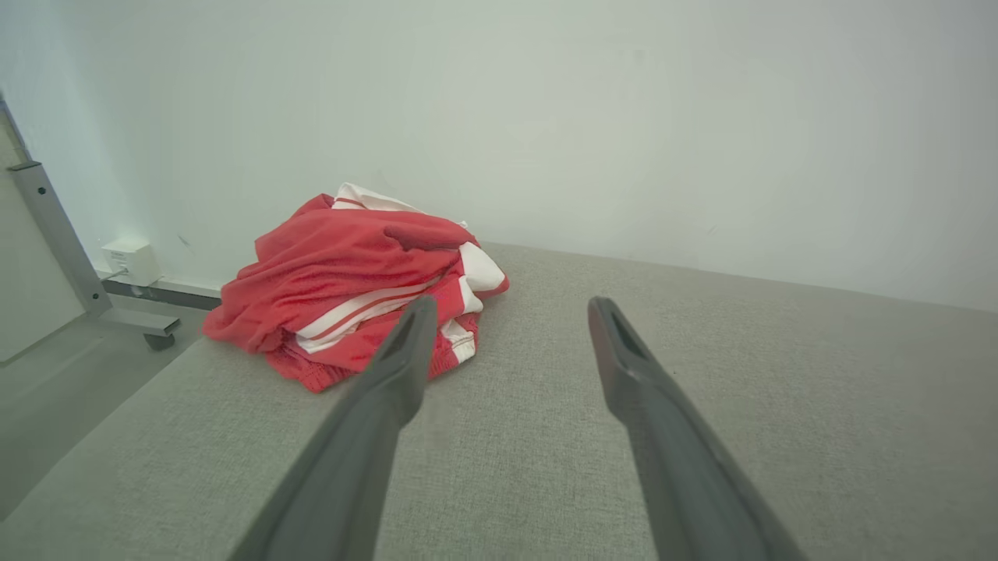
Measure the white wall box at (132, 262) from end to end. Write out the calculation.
Physical size: about 11.1 cm
Edges: (121, 238), (143, 286)
Apparent size = sqrt((143 - 121)^2 + (286 - 238)^2) = 53 px
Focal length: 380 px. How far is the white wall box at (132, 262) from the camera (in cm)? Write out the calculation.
Depth = focal length * physical size / apparent size = 380 * 11.1 / 53 = 79.6 cm
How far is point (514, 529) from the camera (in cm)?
20.6
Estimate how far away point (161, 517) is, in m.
0.20
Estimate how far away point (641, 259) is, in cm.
67.7
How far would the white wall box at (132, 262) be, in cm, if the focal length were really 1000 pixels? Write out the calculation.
Depth = focal length * physical size / apparent size = 1000 * 11.1 / 53 = 209.4 cm
